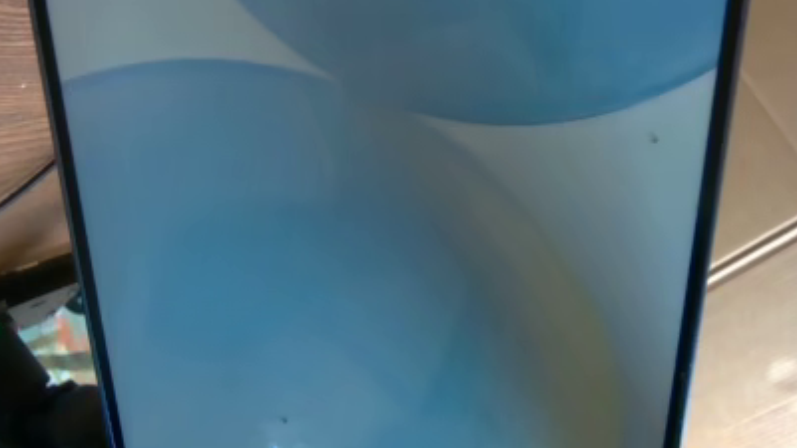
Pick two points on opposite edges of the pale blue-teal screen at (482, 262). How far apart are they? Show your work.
Real size ≈ 7.4 cm
Edge pixels: (78, 262), (708, 262)
Size in the image = 708 − 78 = 630 px
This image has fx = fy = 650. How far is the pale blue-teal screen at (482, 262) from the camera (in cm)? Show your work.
Depth = focal length × real size ÷ size in the image = 650 × 7.4 ÷ 630 = 7.6 cm
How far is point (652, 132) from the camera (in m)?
0.069
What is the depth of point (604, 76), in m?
0.068
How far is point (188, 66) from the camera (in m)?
0.069
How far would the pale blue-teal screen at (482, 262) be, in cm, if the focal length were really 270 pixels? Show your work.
Depth = focal length × real size ÷ size in the image = 270 × 7.4 ÷ 630 = 3.2 cm
